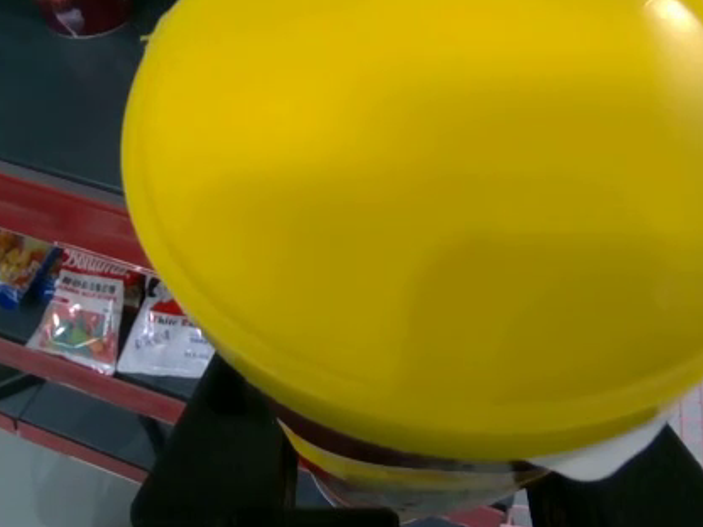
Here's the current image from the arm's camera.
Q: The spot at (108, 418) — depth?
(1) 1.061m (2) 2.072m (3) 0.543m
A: (1) 1.061m
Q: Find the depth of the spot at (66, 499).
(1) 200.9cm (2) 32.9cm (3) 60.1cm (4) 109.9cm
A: (4) 109.9cm
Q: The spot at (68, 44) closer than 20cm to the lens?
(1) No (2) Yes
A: (1) No
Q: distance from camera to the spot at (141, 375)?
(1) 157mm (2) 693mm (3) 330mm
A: (2) 693mm
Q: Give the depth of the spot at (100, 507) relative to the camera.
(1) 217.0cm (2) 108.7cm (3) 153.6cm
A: (2) 108.7cm
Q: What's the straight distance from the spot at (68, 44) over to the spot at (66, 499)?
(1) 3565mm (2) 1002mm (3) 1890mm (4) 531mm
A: (2) 1002mm
